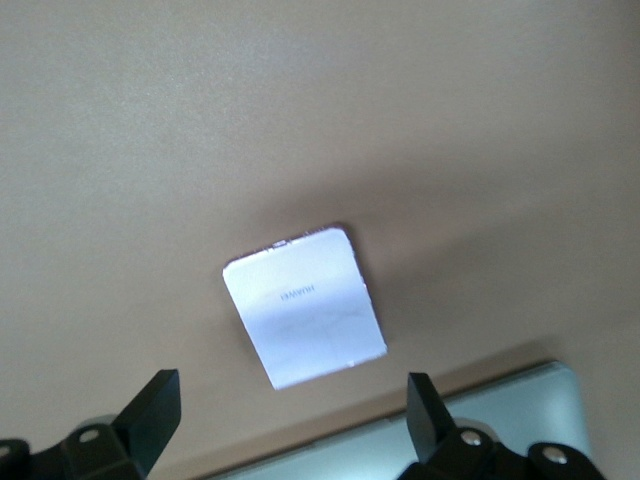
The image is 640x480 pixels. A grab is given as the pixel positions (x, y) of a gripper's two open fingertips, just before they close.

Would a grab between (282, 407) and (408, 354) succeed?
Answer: No

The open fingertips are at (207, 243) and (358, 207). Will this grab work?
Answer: No

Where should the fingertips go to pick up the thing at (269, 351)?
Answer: [[237, 329], [377, 280]]

